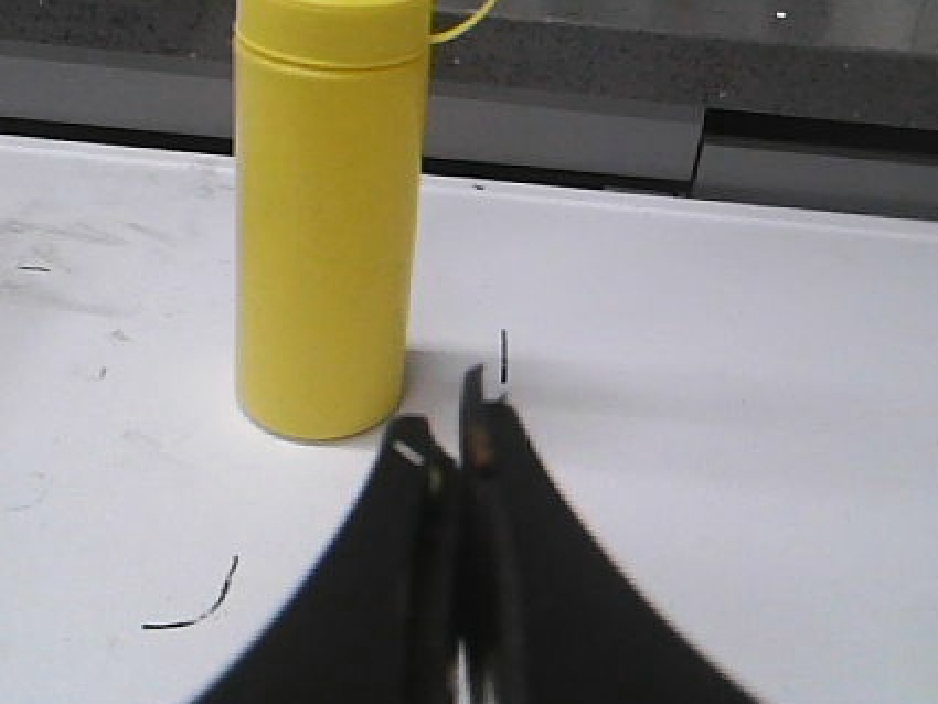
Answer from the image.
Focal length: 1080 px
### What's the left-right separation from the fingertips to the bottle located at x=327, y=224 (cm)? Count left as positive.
+3.9

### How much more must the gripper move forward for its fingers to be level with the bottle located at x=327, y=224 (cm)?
22.6

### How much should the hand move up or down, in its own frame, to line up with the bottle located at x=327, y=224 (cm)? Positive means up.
-6.0

